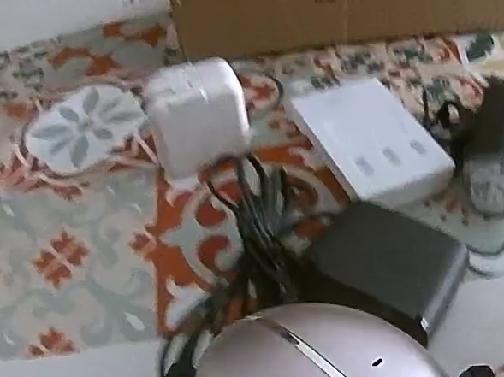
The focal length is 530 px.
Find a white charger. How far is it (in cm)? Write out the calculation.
Pixel: (195, 103)
Opposite edges: (152, 129), (244, 102)
Apparent span = sqrt((244 - 152)^2 + (129 - 102)^2) = 96 px
Actual span ≈ 4.3 cm
Distance from the camera = focal length * actual span / apparent span = 530 * 4.3 / 96 = 23.7 cm
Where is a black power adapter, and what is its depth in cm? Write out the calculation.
Pixel: (385, 265)
Opposite edges: (315, 241), (453, 294)
Apparent span = sqrt((453 - 315)^2 + (294 - 241)^2) = 148 px
Actual span ≈ 5.1 cm
Distance from the camera = focal length * actual span / apparent span = 530 * 5.1 / 148 = 18.3 cm
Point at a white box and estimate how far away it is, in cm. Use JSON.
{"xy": [380, 153], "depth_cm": 23.1}
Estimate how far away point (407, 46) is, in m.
0.324
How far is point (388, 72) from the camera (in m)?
0.304
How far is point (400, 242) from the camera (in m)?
0.185
